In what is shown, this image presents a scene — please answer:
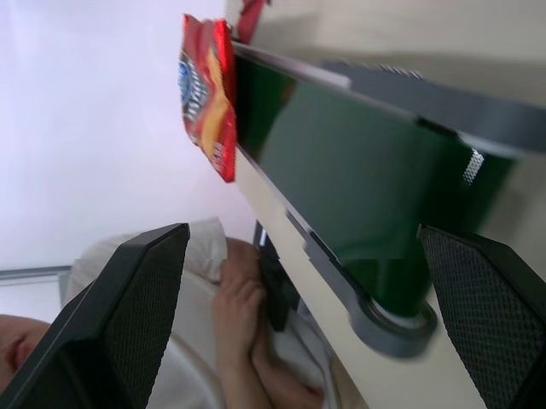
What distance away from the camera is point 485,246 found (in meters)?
0.07

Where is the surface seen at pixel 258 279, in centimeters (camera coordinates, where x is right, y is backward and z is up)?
(-3.0, -67.8, -15.0)

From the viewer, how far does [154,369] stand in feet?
0.25

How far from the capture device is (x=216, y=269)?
699 mm

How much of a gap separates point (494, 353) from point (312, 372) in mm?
616

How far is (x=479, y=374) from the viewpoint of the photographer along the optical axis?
7.2cm

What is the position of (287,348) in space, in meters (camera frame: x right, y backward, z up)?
(0.027, -0.638, -0.273)

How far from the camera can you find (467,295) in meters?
0.08

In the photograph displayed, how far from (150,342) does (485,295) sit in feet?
0.24

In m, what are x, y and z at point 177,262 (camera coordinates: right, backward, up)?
(-0.027, -0.095, -0.016)

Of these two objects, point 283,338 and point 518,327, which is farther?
point 283,338

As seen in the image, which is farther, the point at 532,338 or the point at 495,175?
the point at 495,175

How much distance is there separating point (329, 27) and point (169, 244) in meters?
0.27

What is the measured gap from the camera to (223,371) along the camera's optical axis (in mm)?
601

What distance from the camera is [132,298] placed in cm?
6.6

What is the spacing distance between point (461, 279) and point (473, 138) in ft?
0.12

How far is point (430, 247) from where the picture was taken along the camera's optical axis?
0.305ft

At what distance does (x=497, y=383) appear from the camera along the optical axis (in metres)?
0.07

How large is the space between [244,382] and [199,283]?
0.668 ft

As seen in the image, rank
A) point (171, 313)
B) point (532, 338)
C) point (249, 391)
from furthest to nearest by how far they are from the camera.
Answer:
point (249, 391) → point (171, 313) → point (532, 338)

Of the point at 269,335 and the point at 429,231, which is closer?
the point at 429,231

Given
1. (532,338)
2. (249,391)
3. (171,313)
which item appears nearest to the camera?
(532,338)
